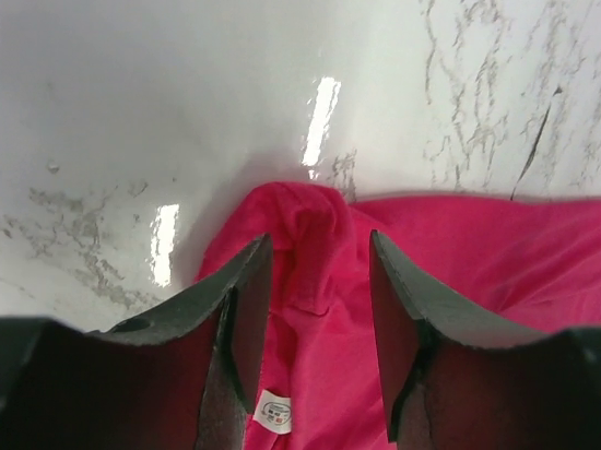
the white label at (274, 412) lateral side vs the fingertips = left
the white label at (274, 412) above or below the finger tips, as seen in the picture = below
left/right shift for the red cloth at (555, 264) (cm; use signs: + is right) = +19.7
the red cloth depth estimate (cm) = 35.7
